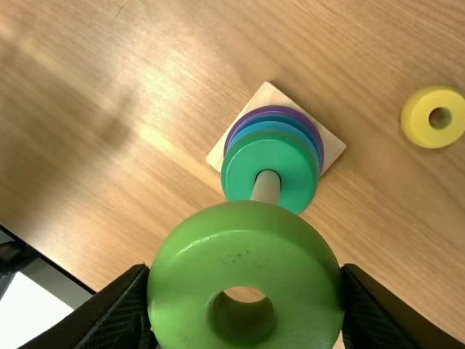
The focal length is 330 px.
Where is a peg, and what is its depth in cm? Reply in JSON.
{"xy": [266, 188], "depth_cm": 16.6}
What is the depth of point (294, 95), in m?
0.27
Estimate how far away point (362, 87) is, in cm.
26.5
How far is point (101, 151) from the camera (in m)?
0.30
